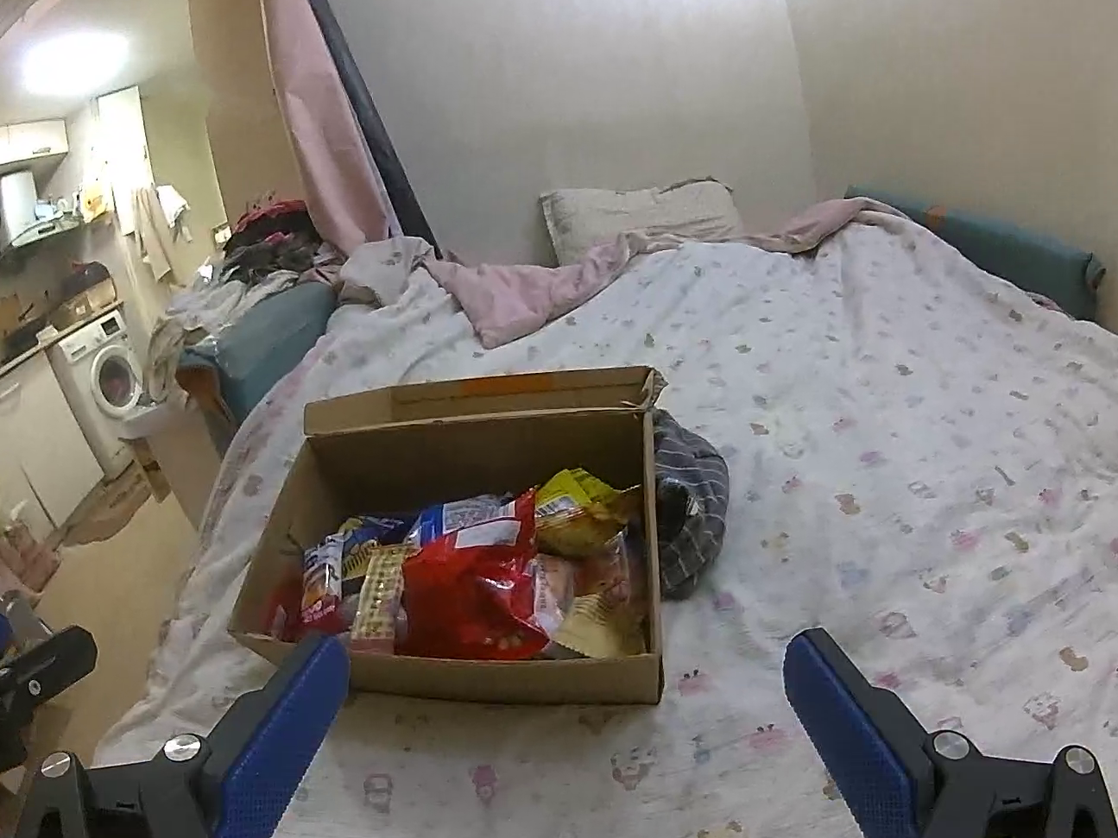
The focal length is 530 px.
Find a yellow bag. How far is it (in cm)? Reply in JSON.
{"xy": [584, 519], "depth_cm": 35.9}
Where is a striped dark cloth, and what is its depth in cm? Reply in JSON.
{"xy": [691, 514], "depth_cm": 38.7}
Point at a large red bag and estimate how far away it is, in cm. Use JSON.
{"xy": [476, 592], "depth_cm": 29.1}
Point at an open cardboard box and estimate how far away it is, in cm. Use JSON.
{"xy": [458, 674], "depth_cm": 28.7}
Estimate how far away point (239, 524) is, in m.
0.513
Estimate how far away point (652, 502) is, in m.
0.320
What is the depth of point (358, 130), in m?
1.013
